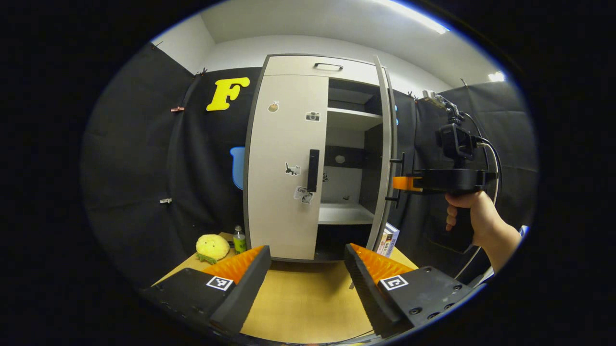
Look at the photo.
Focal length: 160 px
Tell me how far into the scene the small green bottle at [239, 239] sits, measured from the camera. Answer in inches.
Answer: ~24.8 inches
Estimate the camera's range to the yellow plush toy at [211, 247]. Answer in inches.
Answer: ~22.9 inches
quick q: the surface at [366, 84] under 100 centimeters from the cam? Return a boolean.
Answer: true
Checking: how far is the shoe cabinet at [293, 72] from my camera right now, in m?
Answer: ~0.466 meters
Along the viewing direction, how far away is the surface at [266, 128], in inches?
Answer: ~18.9 inches
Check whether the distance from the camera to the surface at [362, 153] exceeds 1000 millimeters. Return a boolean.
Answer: false
